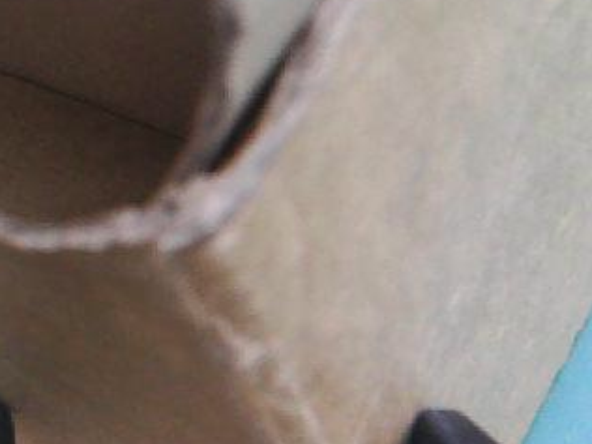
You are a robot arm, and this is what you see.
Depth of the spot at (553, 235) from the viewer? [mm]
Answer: 157
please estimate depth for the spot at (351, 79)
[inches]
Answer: 2.8
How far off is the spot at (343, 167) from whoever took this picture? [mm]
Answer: 75
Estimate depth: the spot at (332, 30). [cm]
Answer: 6.5
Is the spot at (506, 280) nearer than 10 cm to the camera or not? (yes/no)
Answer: no
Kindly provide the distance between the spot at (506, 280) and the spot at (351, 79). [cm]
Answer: 7.7
